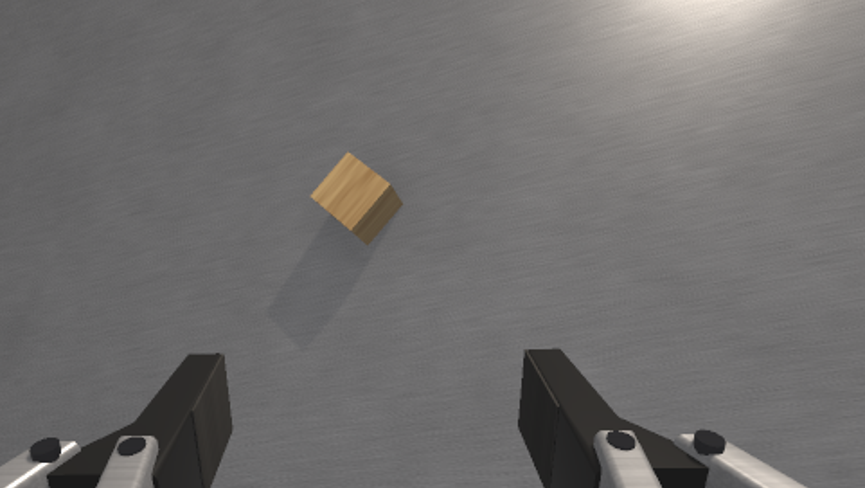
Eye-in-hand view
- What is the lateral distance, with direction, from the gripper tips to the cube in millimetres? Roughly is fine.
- 8 mm left to line up with the cube.
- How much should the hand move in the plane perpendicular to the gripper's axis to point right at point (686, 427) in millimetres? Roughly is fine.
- Move 163 mm right and 99 mm down to align with point (686, 427).
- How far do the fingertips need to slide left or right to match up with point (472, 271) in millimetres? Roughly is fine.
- From here, 62 mm right.
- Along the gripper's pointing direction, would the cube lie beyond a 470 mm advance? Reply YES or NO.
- NO
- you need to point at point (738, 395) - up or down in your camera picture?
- Down, in the camera frame.
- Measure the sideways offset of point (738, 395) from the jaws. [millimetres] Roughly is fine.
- Probably 188 mm right.
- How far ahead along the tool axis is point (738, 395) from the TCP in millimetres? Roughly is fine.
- 120 mm in the pointing direction.
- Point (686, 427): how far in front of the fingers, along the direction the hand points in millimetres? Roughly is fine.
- 117 mm forward.
